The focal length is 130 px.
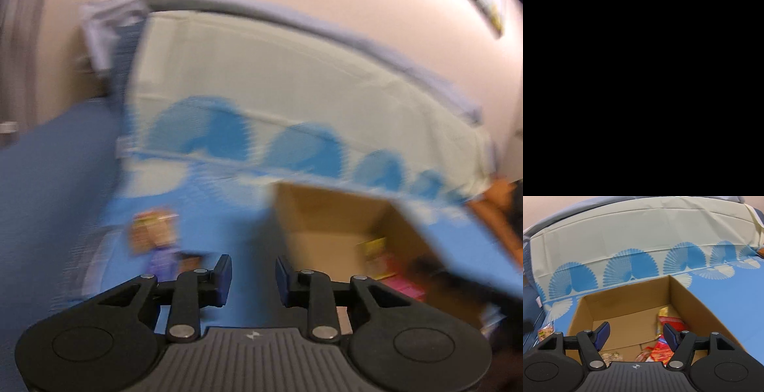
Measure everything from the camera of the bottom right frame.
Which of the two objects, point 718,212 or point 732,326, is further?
point 718,212

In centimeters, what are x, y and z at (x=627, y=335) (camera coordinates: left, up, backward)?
(4.2, -11.2, -34.7)

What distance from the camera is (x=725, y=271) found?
24.37 inches

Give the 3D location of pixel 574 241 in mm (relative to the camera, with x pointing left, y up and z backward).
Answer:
(319, 244, -540)

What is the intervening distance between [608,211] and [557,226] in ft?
0.872

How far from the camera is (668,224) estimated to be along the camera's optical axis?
60.5cm

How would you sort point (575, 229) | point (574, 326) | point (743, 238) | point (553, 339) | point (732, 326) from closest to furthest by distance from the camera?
1. point (553, 339)
2. point (574, 326)
3. point (732, 326)
4. point (575, 229)
5. point (743, 238)

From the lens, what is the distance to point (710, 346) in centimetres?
7.1

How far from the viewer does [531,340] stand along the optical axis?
1.243 ft

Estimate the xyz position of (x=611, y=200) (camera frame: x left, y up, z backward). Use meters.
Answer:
(0.153, 0.463, -0.534)

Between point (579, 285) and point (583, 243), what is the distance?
0.201 metres

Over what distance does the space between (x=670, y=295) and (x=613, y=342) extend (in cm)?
22.3

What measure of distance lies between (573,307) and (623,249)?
0.358 meters

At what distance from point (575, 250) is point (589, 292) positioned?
0.211 metres

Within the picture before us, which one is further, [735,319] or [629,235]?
[629,235]

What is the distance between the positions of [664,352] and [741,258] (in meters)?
0.890

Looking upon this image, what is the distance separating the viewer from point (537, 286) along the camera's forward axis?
52.4 centimetres

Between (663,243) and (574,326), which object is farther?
(663,243)

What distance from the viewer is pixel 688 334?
0.090m

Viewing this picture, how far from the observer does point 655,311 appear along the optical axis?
0.420m

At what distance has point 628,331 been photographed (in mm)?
360

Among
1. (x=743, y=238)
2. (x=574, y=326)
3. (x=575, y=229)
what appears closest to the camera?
(x=574, y=326)

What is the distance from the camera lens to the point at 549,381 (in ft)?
0.120
